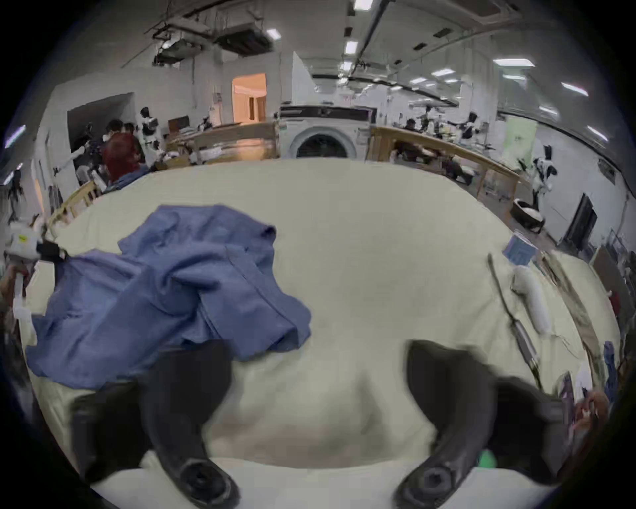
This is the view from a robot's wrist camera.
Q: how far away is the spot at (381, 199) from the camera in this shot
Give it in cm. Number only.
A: 44.2
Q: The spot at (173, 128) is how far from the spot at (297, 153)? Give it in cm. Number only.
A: 491.6
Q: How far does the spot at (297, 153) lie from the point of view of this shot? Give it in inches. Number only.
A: 46.6
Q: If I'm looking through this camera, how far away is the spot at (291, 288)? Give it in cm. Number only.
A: 22.0
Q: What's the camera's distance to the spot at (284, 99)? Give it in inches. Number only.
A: 173.2
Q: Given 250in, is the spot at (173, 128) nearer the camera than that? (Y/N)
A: Y
